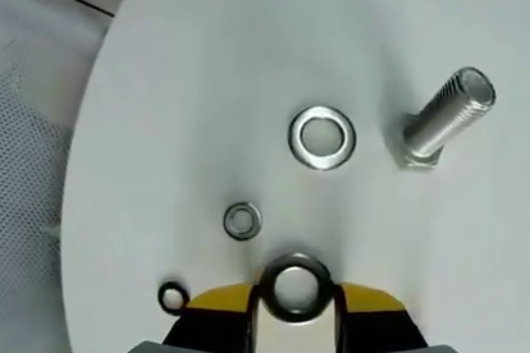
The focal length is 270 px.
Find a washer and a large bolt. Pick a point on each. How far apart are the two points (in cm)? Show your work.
Washer: at (315, 161), depth ≈ 14.0 cm
Large bolt: at (466, 97), depth ≈ 7.7 cm
Difference across the image ≈ 5.2 cm
Depth difference = 14.0 - 7.7 = 6.3 cm
Total distance = √(difference across the image² + depth difference²) = √(5.2² + 6.3²) = 8.2 cm
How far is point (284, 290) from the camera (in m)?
0.123
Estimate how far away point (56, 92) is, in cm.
15.6
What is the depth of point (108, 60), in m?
0.166
